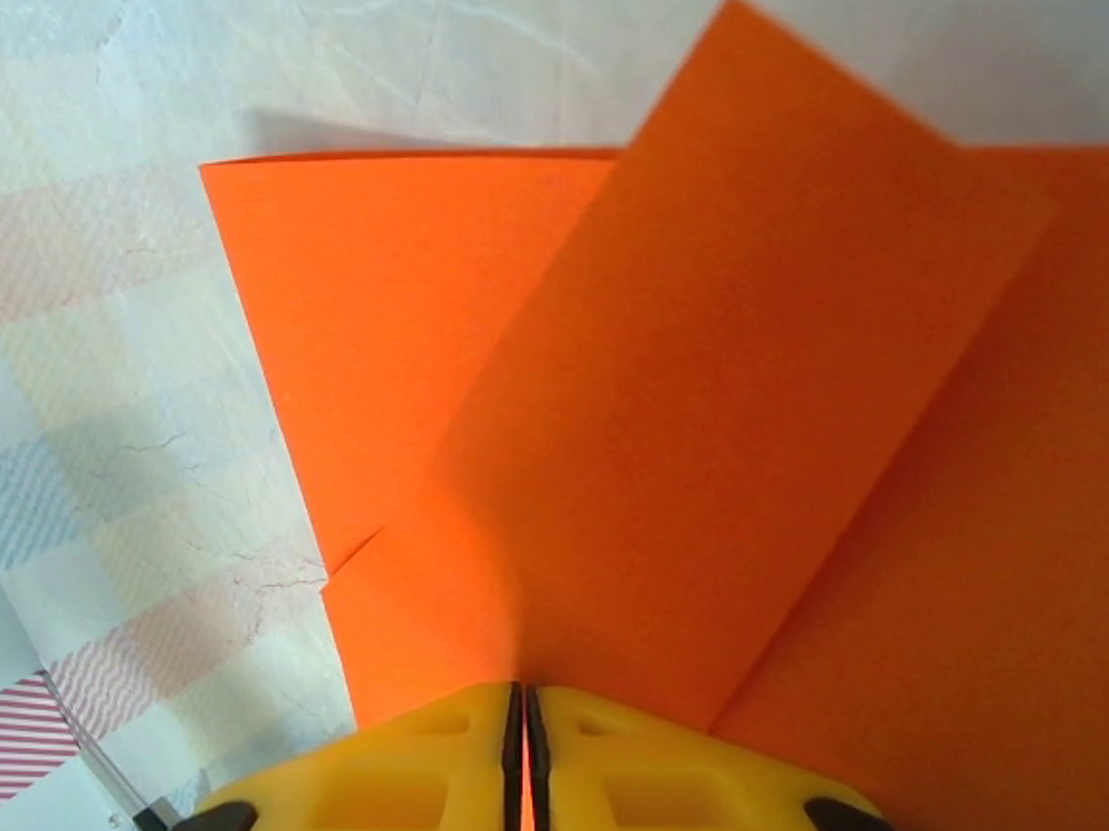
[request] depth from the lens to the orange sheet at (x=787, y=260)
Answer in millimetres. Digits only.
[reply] 48
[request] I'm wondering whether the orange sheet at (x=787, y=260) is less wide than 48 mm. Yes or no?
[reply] yes
